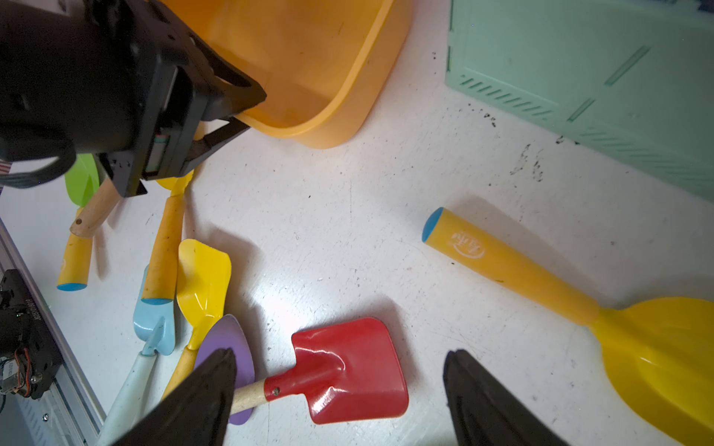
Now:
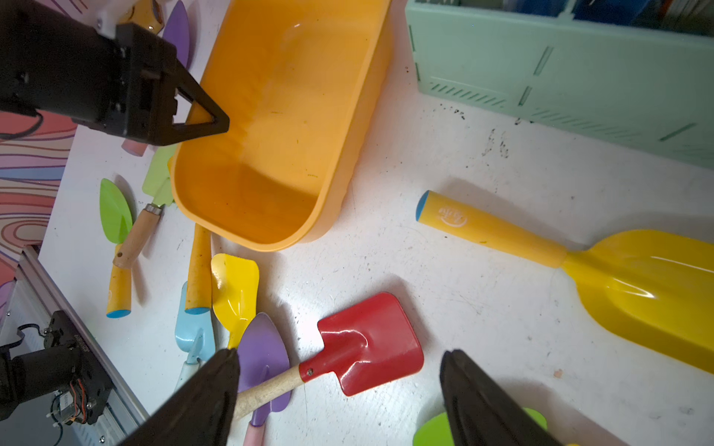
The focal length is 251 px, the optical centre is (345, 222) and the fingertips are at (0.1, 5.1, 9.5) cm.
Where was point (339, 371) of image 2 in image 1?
[310, 394]
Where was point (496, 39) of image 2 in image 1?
[572, 29]
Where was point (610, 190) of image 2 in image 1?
[661, 242]
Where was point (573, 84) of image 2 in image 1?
[655, 104]
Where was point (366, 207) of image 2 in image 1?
[363, 213]
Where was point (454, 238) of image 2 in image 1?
[461, 267]
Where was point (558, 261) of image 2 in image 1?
[587, 318]
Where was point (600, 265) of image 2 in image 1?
[635, 330]
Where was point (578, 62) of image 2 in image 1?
[677, 75]
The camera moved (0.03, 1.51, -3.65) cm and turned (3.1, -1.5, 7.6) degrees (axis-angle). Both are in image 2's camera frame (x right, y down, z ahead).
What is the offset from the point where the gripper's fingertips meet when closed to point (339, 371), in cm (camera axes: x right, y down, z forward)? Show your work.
Match in image 1: (310, 394)
Lens distortion: small
With the camera's turn undone = (310, 394) rotated by (-3.1, 1.5, -7.6) degrees = (340, 417)
Disparity in y = 417 − 371 = 46 px
Pixels from centre = 417 − 222 = 195 px
Depth = (focal length × move down − pixels from centre × move ahead) / disparity = (251 × 1.51 − 195 × (-3.65)) / 46 = (379.01 − (-711.75)) / 46 = 1090.76 / 46 = 23.7 cm
Right of the camera ≈ -0.6 cm
Down from the camera ≈ 13.1 cm
From the fingertips = (right, down, depth) − fingertips = (-0.6, 13.1, 23.7) − (0.1, 5.1, 9.5) = (-0.7, 8.0, 14.2) cm
Between the fingers? no
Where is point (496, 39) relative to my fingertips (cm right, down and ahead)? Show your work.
Match in image 1: (572, 29)
Lens distortion: small
With the camera's turn undone = (572, 29) rotated by (-3.1, 1.5, -7.6) degrees = (548, 18)
Disparity in x = 548 − 496 = 52 px
Pixels from centre = 548 − 345 = 203 px
Depth = (focal length × move right − pixels from centre × move ahead) / disparity = (251 × 0.03 − 203 × (-3.65)) / 52 = (7.53 − (-740.95)) / 52 = 748.48 / 52 = 14.4 cm
Right of the camera ≈ 8.7 cm
Down from the camera ≈ -9.9 cm
From the fingertips = (right, down, depth) − fingertips = (8.7, -9.9, 14.4) − (0.1, 5.1, 9.5) = (8.6, -15.0, 4.9) cm
Between the fingers? no
